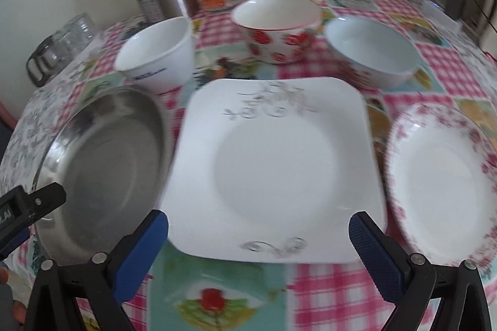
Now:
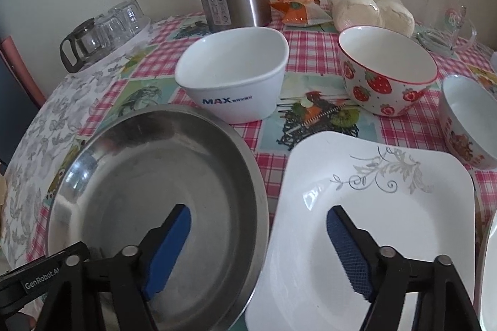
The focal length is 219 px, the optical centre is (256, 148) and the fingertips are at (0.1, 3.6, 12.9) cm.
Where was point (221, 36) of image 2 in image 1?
[148, 30]
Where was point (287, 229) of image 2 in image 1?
[189, 155]
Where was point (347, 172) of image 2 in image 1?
[238, 106]
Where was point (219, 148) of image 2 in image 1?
[151, 110]
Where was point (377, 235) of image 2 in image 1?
[268, 150]
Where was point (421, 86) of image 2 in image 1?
[297, 29]
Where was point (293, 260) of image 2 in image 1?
[196, 178]
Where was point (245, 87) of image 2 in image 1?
[159, 61]
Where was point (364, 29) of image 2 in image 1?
out of view
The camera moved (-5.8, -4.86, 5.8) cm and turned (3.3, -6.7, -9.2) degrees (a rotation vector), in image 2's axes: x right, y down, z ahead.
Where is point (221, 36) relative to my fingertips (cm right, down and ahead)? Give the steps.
In image 1: (148, 30)
Lens distortion: too large to triangulate
Depth by eye ≈ 22.8 cm
Right of the camera ≈ -4.1 cm
Down from the camera ≈ -13.0 cm
Offset = (right, down, depth) − fingertips = (-4.1, -13.0, 22.8) − (0.1, 3.6, 12.9) = (-4.2, -16.6, 9.9) cm
Between the fingers? no
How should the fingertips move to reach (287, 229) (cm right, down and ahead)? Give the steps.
In image 1: (189, 155)
Lens distortion: small
Corrected for the turn = (189, 155) rotated by (-3.3, 6.7, 9.2) degrees = (215, 159)
Shift in x = 215 − 287 = -72 px
Pixels from centre = 215 − 256 = -41 px
Depth = (focal length × move right − pixels from centre × move ahead) / shift = (219 × (-5.8) − (-41) × 5.8) / (-72) = (-1270.2 − (-237.8)) / (-72) = -1032.4 / (-72) = 14.3 cm
Right of the camera ≈ 2.1 cm
Down from the camera ≈ 5.6 cm
Offset = (right, down, depth) − fingertips = (2.1, 5.6, 14.3) − (0.1, 3.6, 12.9) = (2.0, 2.0, 1.4) cm
Between the fingers? no
